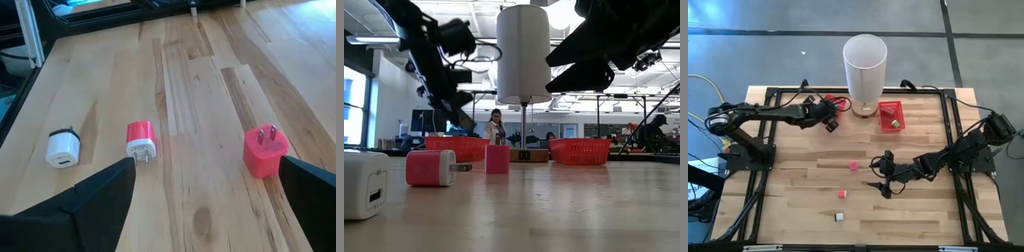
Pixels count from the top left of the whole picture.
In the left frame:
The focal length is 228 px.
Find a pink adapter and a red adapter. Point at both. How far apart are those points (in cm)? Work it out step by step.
Pink adapter: at (265, 151), depth: about 20.2 cm
Red adapter: at (140, 140), depth: about 23.9 cm
Difference in the image plane: about 12.0 cm
Depth difference = 23.9 - 20.2 = 3.7 cm
Straight-line distance = sqrt(difference in the image plane^2 + depth difference^2) = sqrt(12.0^2 + 3.7^2) = 12.6 cm
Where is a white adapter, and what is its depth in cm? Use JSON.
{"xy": [64, 148], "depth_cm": 24.8}
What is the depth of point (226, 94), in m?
0.313
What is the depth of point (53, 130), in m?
0.309
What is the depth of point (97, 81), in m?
0.369
